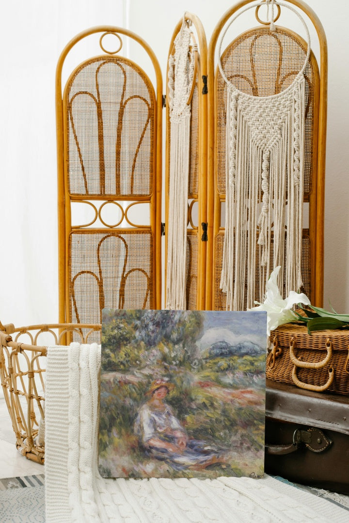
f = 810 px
> i need the depth for the arched cane panel at (109,183)
The camera sees the arched cane panel at (109,183) at a depth of 10.6 feet.
> How far back from the lens is the rattan folding screen at (135,164)?
The camera sees the rattan folding screen at (135,164) at a depth of 10.7 feet.
> Tell me the distance between the camera and the suitcase latch at (311,439).
The camera sees the suitcase latch at (311,439) at a depth of 7.3 feet.
> If I'm looking through this camera, how far away is pixel (249,437)?
Judging by eye, pixel (249,437) is 7.4 feet from the camera.
